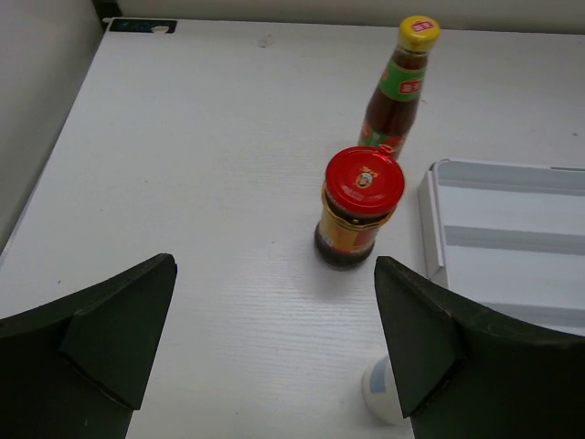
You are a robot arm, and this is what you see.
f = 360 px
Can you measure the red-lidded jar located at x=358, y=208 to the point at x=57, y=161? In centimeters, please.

I'd say 40.8 cm.

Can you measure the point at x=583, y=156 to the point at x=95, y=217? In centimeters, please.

I'd say 62.8 cm.

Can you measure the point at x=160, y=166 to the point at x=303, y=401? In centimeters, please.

I'd say 32.4 cm.

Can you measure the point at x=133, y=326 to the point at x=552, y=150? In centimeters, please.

I'd say 55.7 cm.

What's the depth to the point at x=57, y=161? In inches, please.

18.3 in, roughly.

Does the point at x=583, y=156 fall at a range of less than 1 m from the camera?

yep

